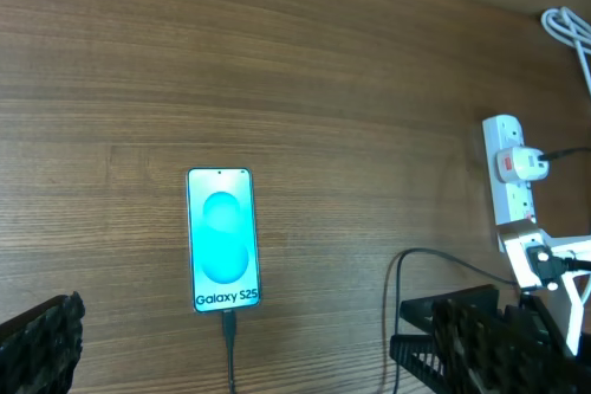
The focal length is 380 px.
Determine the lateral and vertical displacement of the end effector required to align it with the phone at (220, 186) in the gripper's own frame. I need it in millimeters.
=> Go 46 mm to the left and 110 mm down.
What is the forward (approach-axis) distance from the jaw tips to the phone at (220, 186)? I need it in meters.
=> Around 0.292 m to go.
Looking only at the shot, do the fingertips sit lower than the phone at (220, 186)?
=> Yes.
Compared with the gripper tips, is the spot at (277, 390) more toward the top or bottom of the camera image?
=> The spot at (277, 390) is closer to the bottom edge than the gripper tips.
